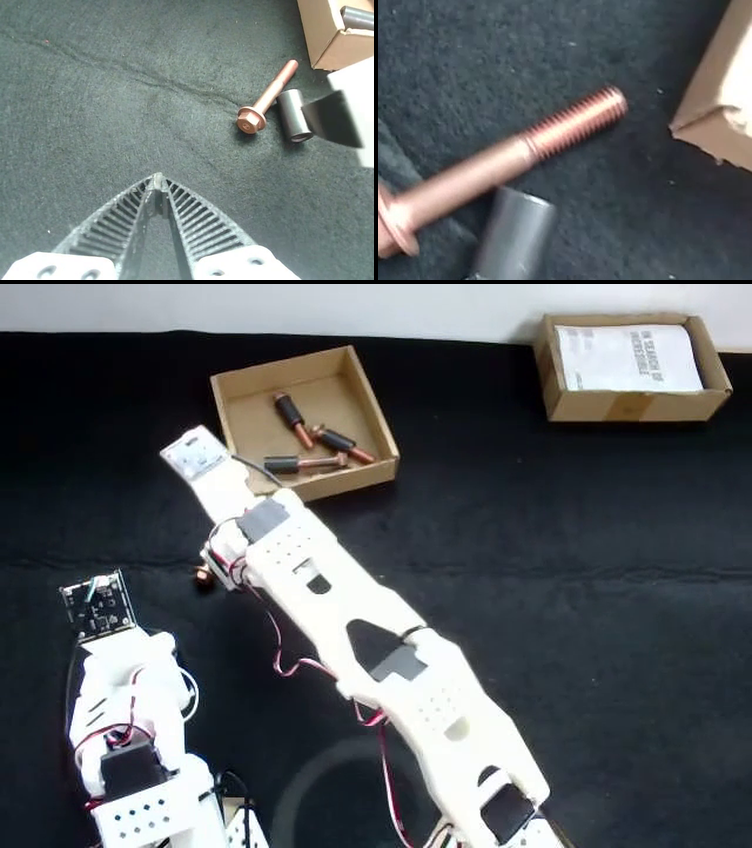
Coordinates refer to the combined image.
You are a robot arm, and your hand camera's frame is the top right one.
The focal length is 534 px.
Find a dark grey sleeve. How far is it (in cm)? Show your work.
Position in the image: (518, 255)
Opposite edges: (478, 251), (537, 270)
Span in the image = sqrt((537 - 478)^2 + (270 - 251)^2) = 62 px
Actual span: about 1.5 cm
Distance = focal length * actual span / span in the image = 534 * 1.5 / 62 = 12.9 cm
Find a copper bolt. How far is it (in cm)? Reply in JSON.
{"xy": [490, 177], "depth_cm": 13.6}
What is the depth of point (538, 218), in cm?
13.0
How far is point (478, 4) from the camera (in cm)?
14.2
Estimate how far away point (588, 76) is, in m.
0.143
